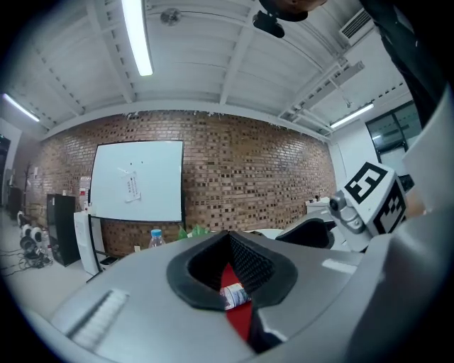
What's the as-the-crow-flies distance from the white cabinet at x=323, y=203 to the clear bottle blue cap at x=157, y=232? 239.1 cm.
